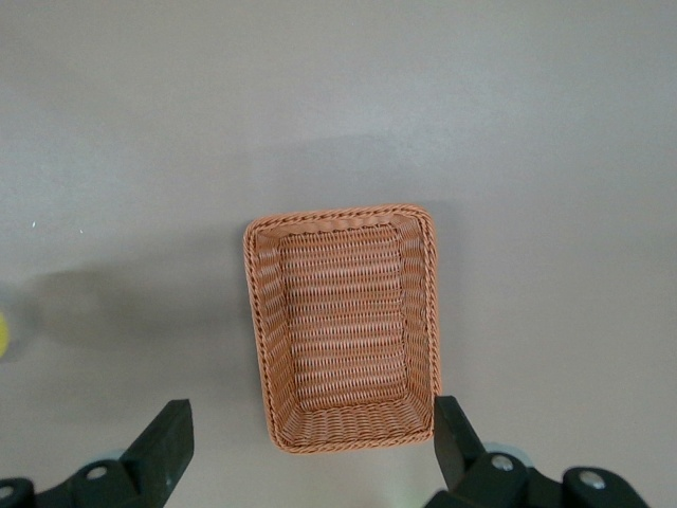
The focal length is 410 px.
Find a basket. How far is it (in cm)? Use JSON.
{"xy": [343, 324], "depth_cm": 59.2}
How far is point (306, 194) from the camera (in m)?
0.560
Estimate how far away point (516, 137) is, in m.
0.548
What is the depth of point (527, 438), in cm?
63.7
